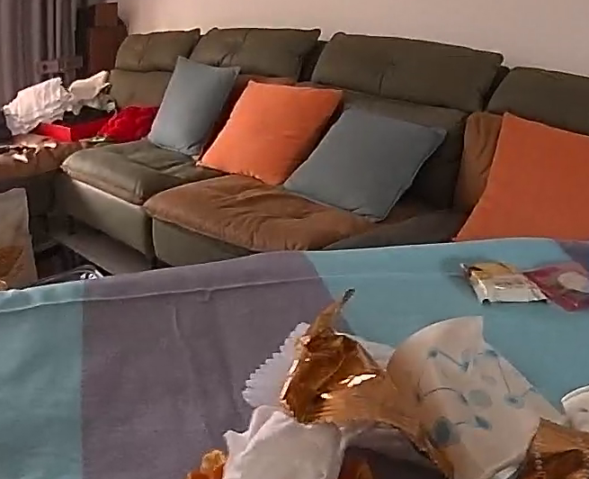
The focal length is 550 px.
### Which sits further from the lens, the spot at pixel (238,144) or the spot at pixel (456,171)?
The spot at pixel (238,144)

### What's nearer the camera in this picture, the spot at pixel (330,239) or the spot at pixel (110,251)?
The spot at pixel (330,239)

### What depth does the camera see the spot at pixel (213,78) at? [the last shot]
2.19 meters

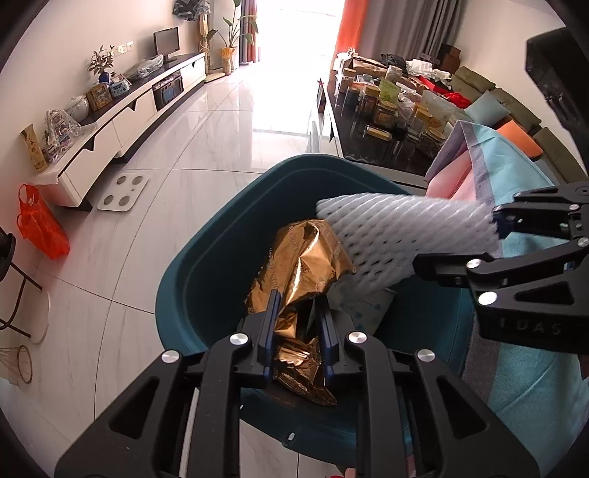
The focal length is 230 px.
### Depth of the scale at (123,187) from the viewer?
1.00 meters

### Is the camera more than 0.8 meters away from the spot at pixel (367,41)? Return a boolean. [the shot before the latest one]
True

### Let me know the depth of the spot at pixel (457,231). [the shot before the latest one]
1.42 meters

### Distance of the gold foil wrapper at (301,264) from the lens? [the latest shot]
0.11 meters

